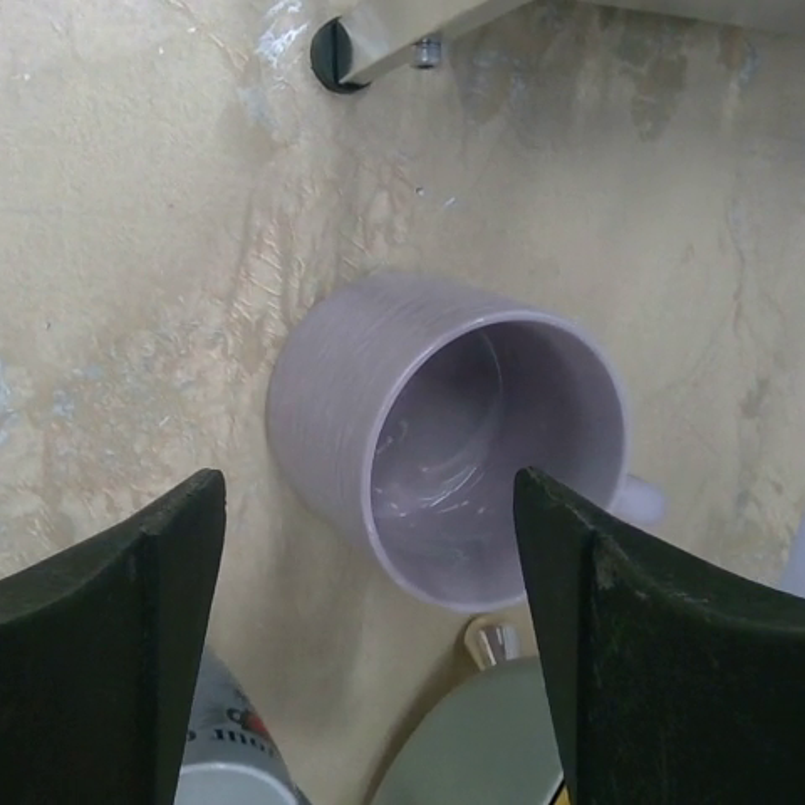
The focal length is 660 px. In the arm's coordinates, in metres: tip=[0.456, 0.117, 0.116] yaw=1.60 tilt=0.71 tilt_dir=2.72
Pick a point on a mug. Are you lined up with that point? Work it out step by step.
Mug: at (483, 406)
Where the gripper would land if it went straight down: (302, 415)
Offset right in the image ≈ 0.086 m
Offset up in the image ≈ -0.015 m
Image right, in the arm's axes = (cos(yaw), sin(yaw)) = (cos(1.60), sin(1.60)) = (-0.029, 1.000)
Image up, in the arm's axes = (-sin(yaw), cos(yaw)) = (-1.000, -0.029)
Move = offset right * image right + offset up * image up = 0.086 * (-0.029, 1.000) + (-0.015) * (-1.000, -0.029) = (0.013, 0.086) m
Goal = tip + move = (0.456, 0.117) + (0.013, 0.086) = (0.469, 0.203) m
Length of the move = sqrt(0.013^2 + 0.086^2) = 0.087 m
Lined up (within 0.02 m)? 0.087 >= 0.02, so no
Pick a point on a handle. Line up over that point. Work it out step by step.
Handle: at (639, 503)
Where the gripper would land if it went straight down: (302, 415)
Offset right in the image ≈ 0.110 m
Offset up in the image ≈ -0.034 m
Image right, in the arm's axes = (cos(yaw), sin(yaw)) = (cos(1.60), sin(1.60)) = (-0.029, 1.000)
Image up, in the arm's axes = (-sin(yaw), cos(yaw)) = (-1.000, -0.029)
Move = offset right * image right + offset up * image up = 0.110 * (-0.029, 1.000) + (-0.034) * (-1.000, -0.029) = (0.031, 0.111) m
Goal = tip + move = (0.456, 0.117) + (0.031, 0.111) = (0.487, 0.228) m
Length of the move = sqrt(0.031^2 + 0.111^2) = 0.115 m
Already lined up (within 0.02 m)? 0.115 >= 0.02, so no
